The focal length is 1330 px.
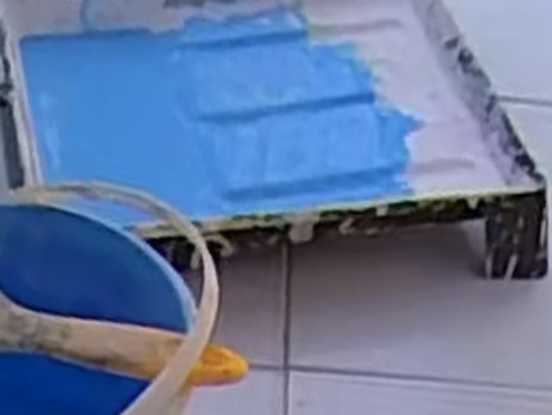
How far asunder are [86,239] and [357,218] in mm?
240

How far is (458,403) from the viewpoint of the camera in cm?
83.0

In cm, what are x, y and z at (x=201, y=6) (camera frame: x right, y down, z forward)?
(-6.0, -16.0, 107.1)

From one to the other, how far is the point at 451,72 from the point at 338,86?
0.280 feet

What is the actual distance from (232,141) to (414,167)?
0.131 metres

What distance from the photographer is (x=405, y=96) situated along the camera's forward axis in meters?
0.986

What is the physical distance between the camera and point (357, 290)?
2.938 ft

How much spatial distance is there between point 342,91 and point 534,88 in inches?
6.53

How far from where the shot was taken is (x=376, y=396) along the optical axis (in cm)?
82.3

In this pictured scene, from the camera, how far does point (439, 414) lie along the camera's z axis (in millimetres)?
822

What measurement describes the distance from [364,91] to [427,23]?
0.092m

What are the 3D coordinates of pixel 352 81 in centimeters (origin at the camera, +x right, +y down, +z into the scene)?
(5.8, -9.6, 102.2)

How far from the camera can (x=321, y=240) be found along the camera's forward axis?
0.873 meters

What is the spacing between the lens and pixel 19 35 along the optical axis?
107.3cm

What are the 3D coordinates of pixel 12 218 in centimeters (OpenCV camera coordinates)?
(-13.3, 0.6, 67.1)

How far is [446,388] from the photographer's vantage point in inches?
33.17

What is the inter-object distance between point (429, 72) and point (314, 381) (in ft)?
0.947

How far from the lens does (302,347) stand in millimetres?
915
